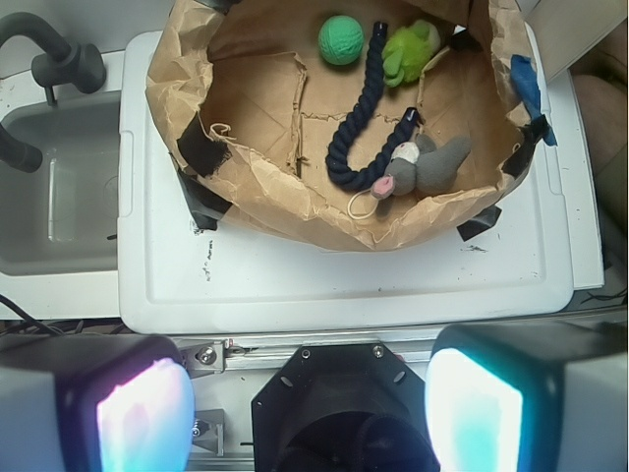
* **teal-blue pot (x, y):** Not in this picture
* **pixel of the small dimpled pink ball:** Not in view
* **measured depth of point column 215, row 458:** 27.7 cm
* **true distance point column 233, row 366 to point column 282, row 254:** 10.8 cm
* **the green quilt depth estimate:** Not in view
